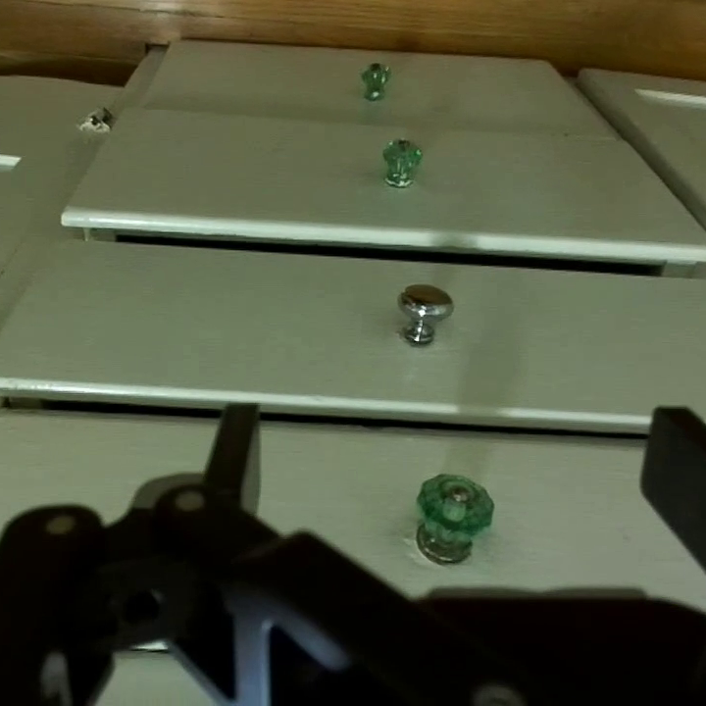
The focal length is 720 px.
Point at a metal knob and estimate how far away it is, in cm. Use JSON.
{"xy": [424, 300], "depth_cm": 38.9}
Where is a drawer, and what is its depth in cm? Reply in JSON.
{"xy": [149, 325], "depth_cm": 39.7}
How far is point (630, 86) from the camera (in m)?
0.809
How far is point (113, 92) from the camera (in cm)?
71.9
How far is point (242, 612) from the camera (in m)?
0.094
